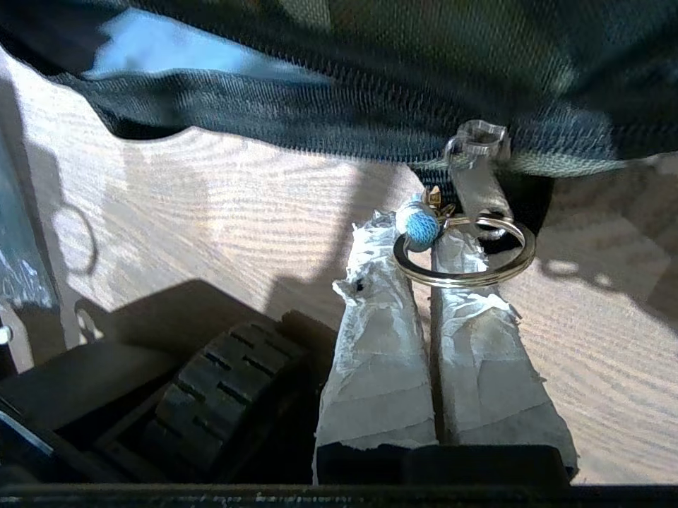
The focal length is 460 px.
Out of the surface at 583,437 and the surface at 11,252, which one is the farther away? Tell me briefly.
the surface at 11,252
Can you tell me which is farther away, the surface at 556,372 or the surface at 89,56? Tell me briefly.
The surface at 556,372 lies farther out.
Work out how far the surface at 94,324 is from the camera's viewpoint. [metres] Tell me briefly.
Its depth is about 0.589 m.
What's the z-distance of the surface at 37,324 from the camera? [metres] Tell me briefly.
Somewhere near 0.686 m.
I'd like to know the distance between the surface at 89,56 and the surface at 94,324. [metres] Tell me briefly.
Roughly 0.514 m in a straight line.
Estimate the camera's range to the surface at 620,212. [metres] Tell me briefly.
Roughly 0.226 m.
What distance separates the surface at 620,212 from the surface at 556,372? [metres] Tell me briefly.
Looks like 0.112 m.
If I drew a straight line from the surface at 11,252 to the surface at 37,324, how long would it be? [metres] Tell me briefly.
Approximately 0.161 m.
